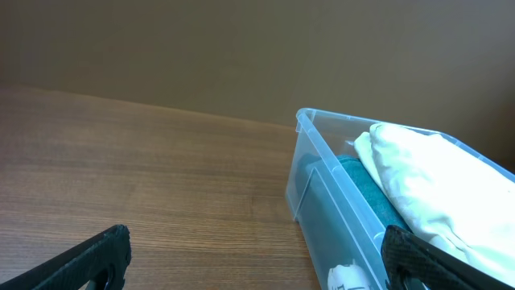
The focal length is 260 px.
Compared with the jaws, is the white garment at (451, 196) on the left or the right? Tell me briefly. Answer: Right, that's it.
The container at (342, 228): nearer than 16 in to the end effector's fingertips? (yes/no) Answer: yes
